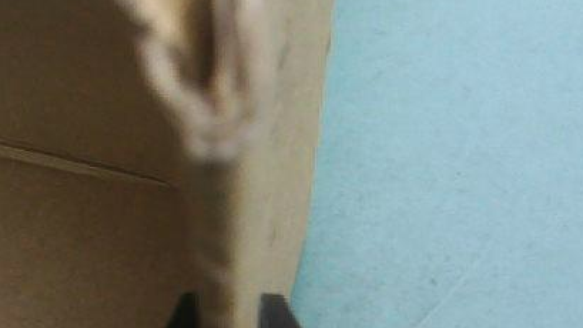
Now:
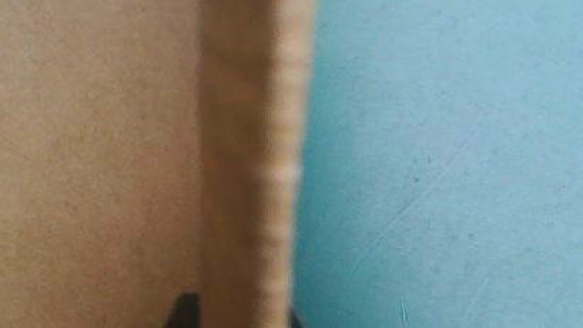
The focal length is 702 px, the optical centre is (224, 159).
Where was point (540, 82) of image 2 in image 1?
[576, 162]
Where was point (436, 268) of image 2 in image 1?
out of view
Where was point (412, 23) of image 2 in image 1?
[416, 92]
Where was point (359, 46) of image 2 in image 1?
[354, 117]
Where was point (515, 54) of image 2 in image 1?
[541, 130]
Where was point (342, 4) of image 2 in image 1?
[332, 70]
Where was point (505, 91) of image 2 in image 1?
[534, 173]
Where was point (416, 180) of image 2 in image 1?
[434, 282]
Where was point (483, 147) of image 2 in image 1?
[515, 241]
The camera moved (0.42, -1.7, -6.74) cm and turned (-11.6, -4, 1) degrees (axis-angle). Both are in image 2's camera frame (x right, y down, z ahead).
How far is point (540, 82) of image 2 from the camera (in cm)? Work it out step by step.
In image 1: (576, 162)
Lens distortion: small
Without the rotation = (576, 162) rotated by (11.6, 4, -1) degrees = (647, 8)
Shift in x = 647 - 540 = 107 px
Pixels from centre = 647 - 224 = 423 px
Depth = (focal length · move right - pixels from centre · move ahead) / shift = (702 · 0.42 - 423 · (-6.74)) / 107 = (294.84 - (-2851.02)) / 107 = 3145.86 / 107 = 29.4 cm
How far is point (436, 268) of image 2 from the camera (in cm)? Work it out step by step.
In image 1: out of view, so can't triangulate
Estimated depth ≈ 29.3 cm
